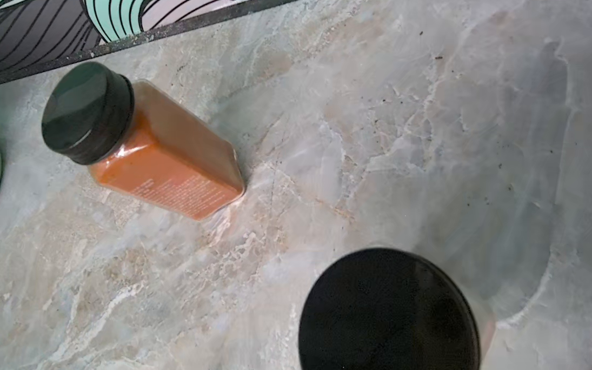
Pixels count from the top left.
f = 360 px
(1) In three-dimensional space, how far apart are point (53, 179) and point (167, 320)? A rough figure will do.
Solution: 7in
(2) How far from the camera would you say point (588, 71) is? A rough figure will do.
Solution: 8in
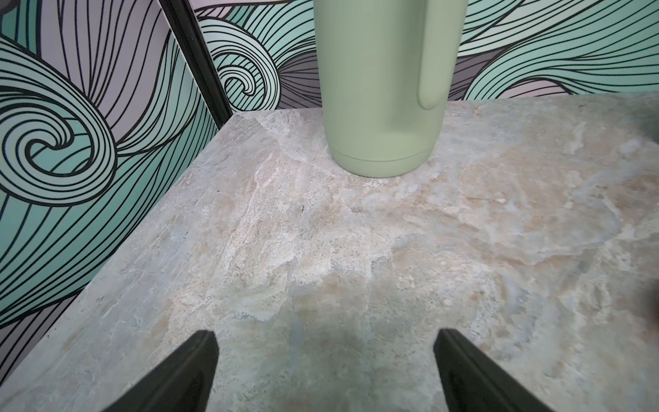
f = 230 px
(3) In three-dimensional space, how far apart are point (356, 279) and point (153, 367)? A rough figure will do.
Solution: 6in
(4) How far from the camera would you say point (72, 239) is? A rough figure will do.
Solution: 10in
